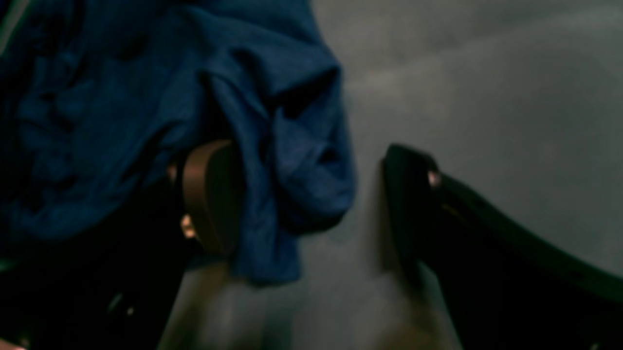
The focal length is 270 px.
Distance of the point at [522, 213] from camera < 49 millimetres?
No
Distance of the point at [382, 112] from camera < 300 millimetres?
Yes
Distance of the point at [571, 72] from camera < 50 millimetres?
No
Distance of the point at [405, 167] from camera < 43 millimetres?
No
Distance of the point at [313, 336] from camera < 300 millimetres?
Yes
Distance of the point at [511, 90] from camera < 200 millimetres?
Yes
